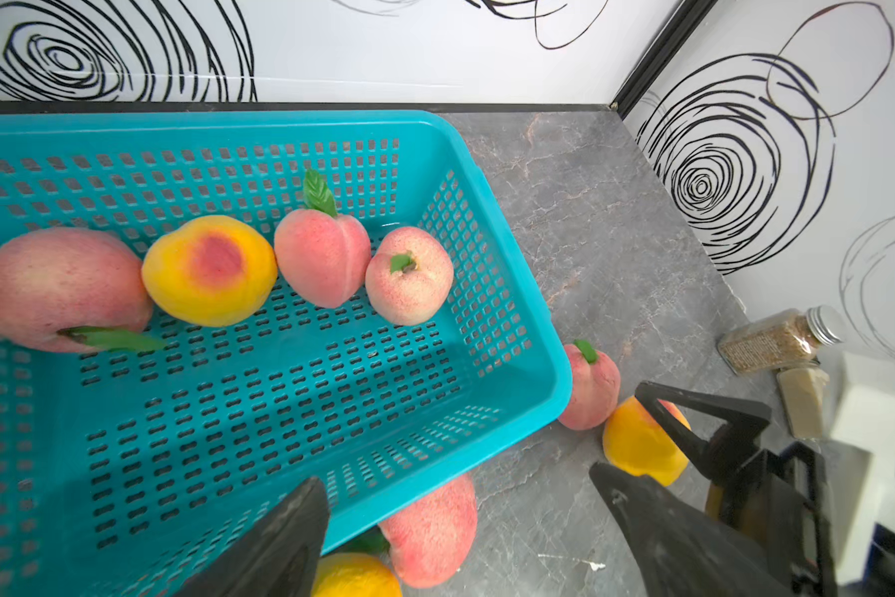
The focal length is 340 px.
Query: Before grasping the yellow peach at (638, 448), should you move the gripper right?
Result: Yep.
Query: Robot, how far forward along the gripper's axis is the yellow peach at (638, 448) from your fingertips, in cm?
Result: Looking down the gripper's axis, the fingertips are behind the yellow peach at (638, 448) by 14.9 centimeters.
